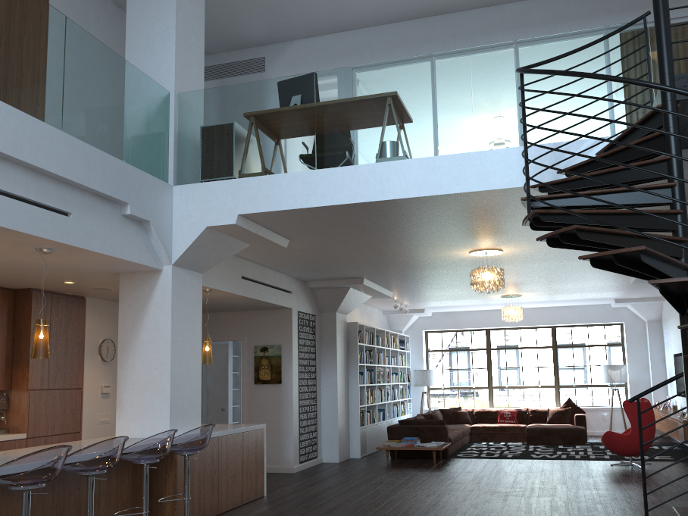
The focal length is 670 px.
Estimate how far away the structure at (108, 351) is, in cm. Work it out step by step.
Opposite edges: (107, 338), (107, 362)
Actual span ≈ 31.4 cm
Span in pixels = 362 - 338 = 24 px
Distance from the camera = focal length * actual span / span in pixels = 670 * 31.4 / 24 = 876.6 cm
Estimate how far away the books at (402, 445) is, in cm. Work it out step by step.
Opposite edges: (390, 445), (414, 445)
Actual span ≈ 40.1 cm
Span in pixels = 414 - 390 = 24 px
Distance from the camera = focal length * actual span / span in pixels = 670 * 40.1 / 24 = 1119.5 cm
